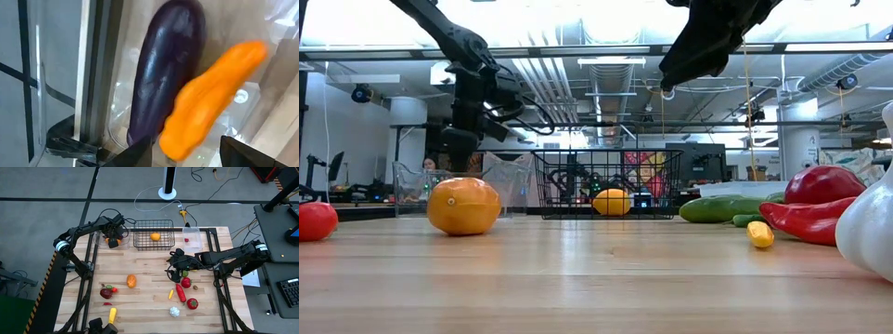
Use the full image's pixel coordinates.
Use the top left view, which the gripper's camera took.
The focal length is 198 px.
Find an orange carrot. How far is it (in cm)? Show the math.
Pixel: (212, 89)
Edge pixels: (163, 152), (247, 42)
Size in the image = sqrt((247 - 163)**2 + (152 - 42)**2) = 138 px
Physical size ~ 10.6 cm
Distance from the camera = focal length * physical size / size in the image = 198 * 10.6 / 138 = 15.2 cm
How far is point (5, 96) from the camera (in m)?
1.549
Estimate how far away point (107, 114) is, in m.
0.229
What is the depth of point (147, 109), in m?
0.168
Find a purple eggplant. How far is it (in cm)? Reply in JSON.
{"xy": [164, 71], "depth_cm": 14.4}
